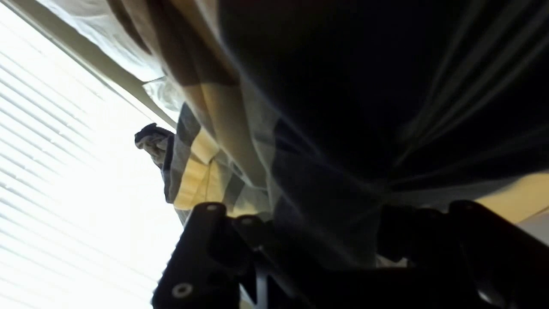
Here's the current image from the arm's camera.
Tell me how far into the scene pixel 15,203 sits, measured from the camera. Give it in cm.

104.9 centimetres

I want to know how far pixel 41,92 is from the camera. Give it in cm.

110.1 centimetres

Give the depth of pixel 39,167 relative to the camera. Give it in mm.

1088 millimetres

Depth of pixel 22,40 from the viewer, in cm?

108.2 centimetres

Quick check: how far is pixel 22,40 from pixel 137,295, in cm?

103.2 centimetres

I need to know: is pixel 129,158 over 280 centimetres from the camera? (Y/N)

N

